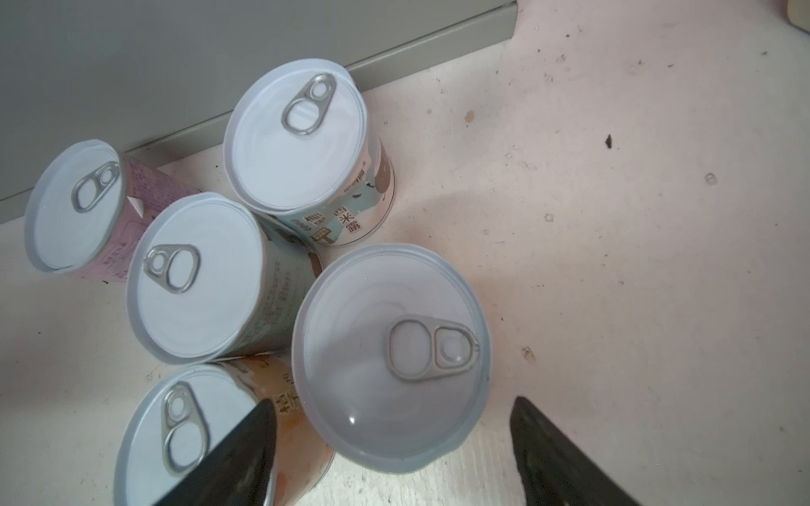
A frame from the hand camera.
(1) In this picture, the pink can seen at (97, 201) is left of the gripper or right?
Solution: left
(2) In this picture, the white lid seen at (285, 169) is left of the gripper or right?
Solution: left
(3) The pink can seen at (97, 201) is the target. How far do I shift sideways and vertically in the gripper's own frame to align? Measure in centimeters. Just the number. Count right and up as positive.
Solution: [-15.8, 4.1]
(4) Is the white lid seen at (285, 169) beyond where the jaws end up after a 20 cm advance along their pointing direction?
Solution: no
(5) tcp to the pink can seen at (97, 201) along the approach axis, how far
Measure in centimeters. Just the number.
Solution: 9.2
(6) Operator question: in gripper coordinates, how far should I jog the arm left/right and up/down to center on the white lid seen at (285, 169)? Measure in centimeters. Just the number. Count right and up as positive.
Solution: [-4.6, 6.0]
